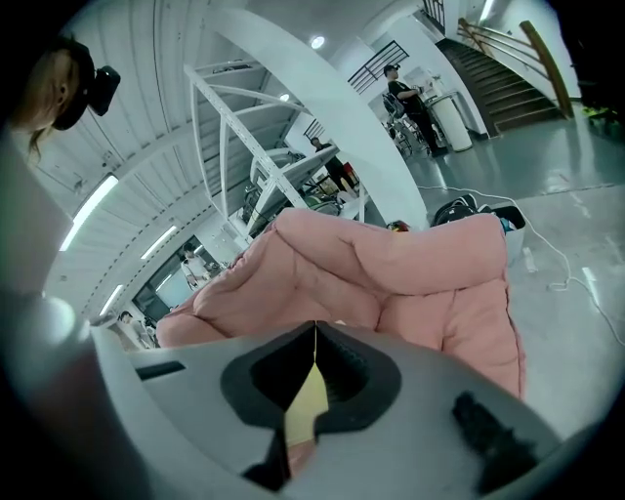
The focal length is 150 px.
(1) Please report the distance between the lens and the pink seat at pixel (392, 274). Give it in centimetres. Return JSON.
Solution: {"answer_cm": 38.9}
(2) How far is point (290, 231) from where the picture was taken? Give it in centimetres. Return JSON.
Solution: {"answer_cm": 53.2}
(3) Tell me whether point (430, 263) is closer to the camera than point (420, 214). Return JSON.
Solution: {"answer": true}
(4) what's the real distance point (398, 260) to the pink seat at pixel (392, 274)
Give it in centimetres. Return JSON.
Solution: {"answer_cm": 4.9}
